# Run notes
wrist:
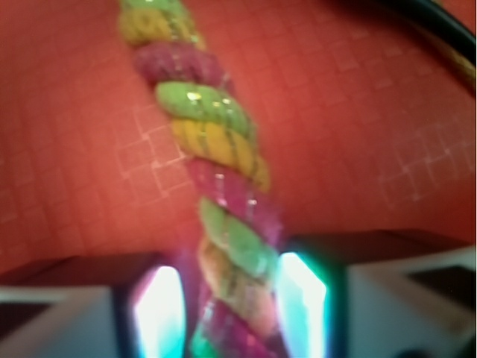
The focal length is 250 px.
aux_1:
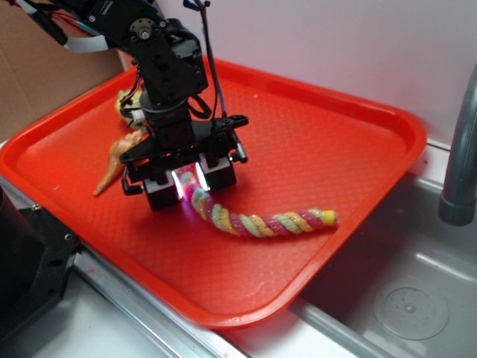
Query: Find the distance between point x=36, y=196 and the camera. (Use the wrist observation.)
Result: around 0.065 m
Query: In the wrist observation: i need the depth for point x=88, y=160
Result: around 0.066 m
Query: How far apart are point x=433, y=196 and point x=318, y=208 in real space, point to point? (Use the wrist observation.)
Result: around 0.036 m
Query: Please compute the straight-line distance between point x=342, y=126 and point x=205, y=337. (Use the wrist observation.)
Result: around 0.065 m
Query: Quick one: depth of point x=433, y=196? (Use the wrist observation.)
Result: around 0.067 m
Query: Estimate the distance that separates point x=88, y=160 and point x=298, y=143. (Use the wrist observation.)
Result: around 0.058 m
